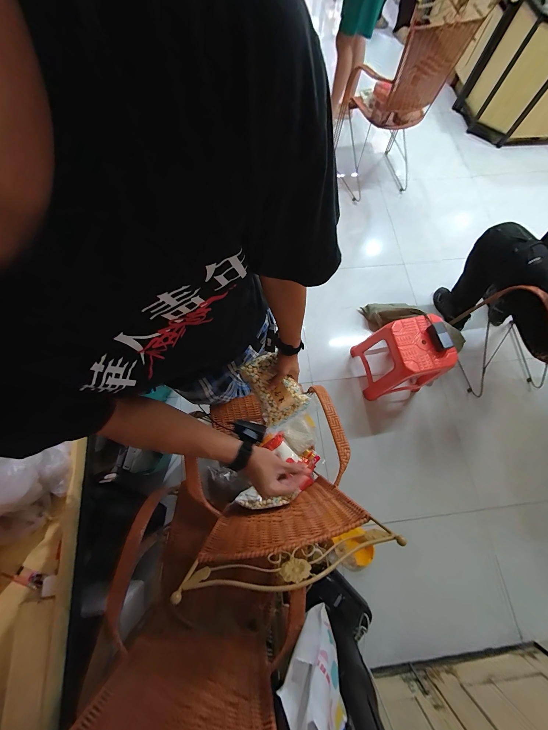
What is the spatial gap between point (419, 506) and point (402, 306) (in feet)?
3.821

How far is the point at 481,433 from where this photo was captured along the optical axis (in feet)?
4.992

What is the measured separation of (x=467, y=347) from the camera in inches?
65.48

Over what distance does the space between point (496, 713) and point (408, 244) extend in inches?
96.42

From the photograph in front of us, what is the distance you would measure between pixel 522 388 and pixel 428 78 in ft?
6.403

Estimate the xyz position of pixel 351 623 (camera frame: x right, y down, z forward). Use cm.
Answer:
(34.3, 114.9, 113.1)

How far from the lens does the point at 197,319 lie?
33.2 centimetres

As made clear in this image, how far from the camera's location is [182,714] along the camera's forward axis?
0.557 meters

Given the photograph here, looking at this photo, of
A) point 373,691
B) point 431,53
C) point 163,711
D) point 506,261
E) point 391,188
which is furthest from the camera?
point 391,188

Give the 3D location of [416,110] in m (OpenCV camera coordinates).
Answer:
(0.872, -1.562, 1.565)

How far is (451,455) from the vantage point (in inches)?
57.51

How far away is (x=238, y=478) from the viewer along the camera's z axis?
0.850m

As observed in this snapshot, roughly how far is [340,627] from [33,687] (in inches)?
39.23

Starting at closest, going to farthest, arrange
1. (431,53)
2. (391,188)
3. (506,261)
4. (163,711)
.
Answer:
(163,711), (506,261), (431,53), (391,188)

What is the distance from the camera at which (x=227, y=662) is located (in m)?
0.702

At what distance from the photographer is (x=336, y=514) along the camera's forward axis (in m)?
0.672

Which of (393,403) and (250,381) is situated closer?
(250,381)

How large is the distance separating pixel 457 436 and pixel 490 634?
953mm

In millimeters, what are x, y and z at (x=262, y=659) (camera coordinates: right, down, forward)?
(-32, 815, 706)

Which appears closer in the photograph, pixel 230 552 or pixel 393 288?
pixel 230 552

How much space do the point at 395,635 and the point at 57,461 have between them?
1.820 m

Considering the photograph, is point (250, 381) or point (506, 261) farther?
point (506, 261)

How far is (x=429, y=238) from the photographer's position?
1.922m
